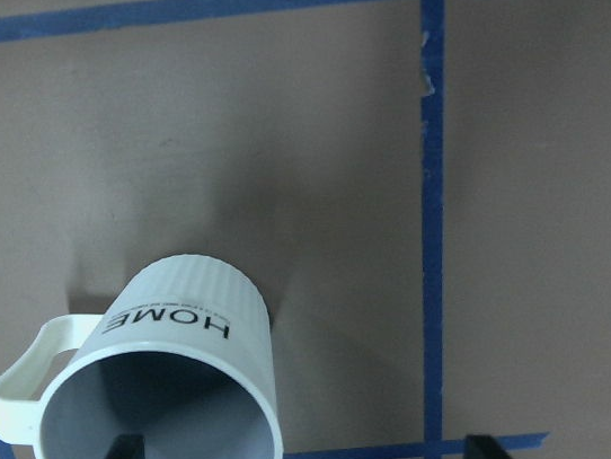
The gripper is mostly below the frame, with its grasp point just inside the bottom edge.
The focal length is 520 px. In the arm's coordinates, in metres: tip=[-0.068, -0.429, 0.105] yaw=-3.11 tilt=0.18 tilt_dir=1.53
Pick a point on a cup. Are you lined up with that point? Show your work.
Cup: pixel (173, 368)
Spot straight below the gripper: (288, 310)
Error right in the picture ≈ -0.060 m
Error up in the picture ≈ -0.029 m
Picture right, in the arm's axes = (cos(yaw), sin(yaw)) = (cos(-3.11), sin(-3.11)) = (-1.000, -0.032)
Picture up, in the arm's axes = (-sin(yaw), cos(yaw)) = (0.032, -1.000)
Move = error right * picture right + error up * picture up = -0.060 * (-1.000, -0.032) + (-0.029) * (0.032, -1.000) = (0.059, 0.031) m
Goal = tip + move = (-0.068, -0.429) + (0.059, 0.031) = (-0.009, -0.398) m
Distance to move = sqrt(0.059^2 + 0.031^2) = 0.067 m
Lined up (within 0.02 m)? 0.067 >= 0.02, so no
